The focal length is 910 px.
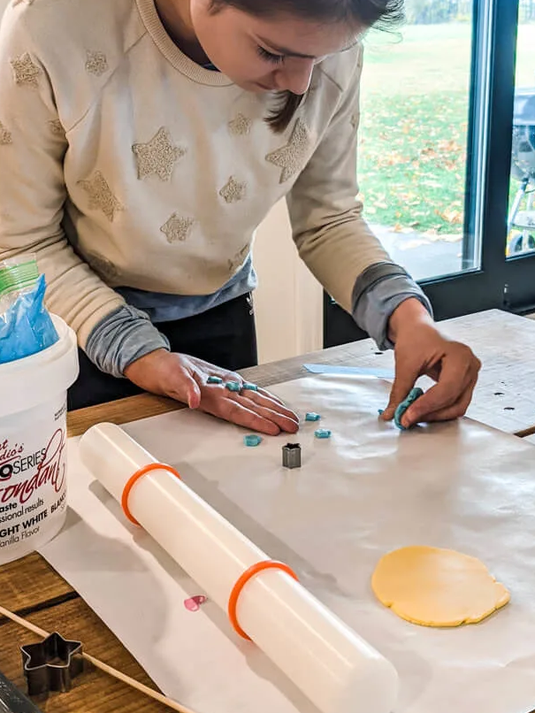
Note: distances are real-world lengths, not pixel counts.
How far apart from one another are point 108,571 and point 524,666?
28cm

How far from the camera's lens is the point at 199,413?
0.90m

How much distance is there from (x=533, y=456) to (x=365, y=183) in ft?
7.38

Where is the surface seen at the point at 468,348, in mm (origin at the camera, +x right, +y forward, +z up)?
(205, 939, 10)

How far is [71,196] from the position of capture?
3.52 feet

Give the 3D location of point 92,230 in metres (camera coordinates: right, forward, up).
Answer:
(-0.22, 1.10, 0.16)

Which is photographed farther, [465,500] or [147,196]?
[147,196]

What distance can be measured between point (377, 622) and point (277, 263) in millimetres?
2042

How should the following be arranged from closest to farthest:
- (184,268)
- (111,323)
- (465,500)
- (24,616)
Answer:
(24,616) < (465,500) < (111,323) < (184,268)

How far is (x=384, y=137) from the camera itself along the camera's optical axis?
9.63 feet

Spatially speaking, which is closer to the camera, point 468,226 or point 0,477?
point 0,477

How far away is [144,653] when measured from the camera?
0.57 metres

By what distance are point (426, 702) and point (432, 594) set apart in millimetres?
94

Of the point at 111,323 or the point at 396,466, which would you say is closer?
the point at 396,466

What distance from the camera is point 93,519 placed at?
2.35 ft

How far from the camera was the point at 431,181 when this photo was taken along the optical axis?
10.3 feet

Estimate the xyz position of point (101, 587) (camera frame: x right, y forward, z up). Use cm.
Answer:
(-11, 63, -16)

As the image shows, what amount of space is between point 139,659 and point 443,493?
0.97ft

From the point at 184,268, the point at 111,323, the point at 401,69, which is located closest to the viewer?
the point at 111,323

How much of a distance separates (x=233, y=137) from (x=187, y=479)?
47cm

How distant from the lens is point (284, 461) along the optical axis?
0.79 meters

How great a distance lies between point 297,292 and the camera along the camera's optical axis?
8.73 ft

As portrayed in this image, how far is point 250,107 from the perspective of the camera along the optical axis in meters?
1.07
